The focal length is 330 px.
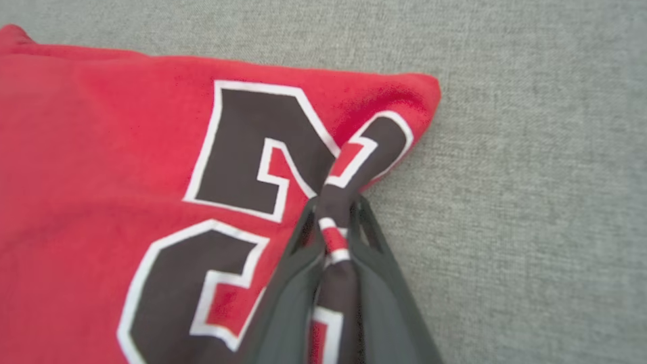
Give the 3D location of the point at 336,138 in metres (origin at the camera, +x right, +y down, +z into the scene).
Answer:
(0.004, -0.013, 0.102)

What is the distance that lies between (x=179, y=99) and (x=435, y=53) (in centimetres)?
9.4

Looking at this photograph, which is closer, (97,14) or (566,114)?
(566,114)

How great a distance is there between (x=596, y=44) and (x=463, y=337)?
0.353ft

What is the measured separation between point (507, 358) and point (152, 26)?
8.03 inches

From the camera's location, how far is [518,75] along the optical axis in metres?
0.112

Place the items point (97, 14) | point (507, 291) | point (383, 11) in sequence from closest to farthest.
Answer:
point (507, 291)
point (383, 11)
point (97, 14)

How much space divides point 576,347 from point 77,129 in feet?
0.542

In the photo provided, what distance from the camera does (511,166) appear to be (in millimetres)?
101

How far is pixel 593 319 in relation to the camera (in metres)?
0.082

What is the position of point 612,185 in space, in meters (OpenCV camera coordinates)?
(0.082, 0.001, 0.093)

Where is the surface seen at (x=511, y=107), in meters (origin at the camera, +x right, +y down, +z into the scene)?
(0.061, -0.024, 0.108)

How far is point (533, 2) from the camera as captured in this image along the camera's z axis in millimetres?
124

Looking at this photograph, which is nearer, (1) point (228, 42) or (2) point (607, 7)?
(2) point (607, 7)

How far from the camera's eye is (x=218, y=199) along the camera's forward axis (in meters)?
0.103

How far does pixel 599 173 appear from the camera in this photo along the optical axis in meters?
0.095

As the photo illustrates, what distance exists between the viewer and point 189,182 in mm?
106

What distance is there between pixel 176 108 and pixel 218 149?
0.024 m

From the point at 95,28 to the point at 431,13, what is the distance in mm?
182

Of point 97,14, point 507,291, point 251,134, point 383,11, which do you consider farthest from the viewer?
point 97,14

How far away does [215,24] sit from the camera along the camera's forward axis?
0.159m

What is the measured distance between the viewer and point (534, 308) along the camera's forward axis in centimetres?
8.6

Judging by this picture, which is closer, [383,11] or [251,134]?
[251,134]
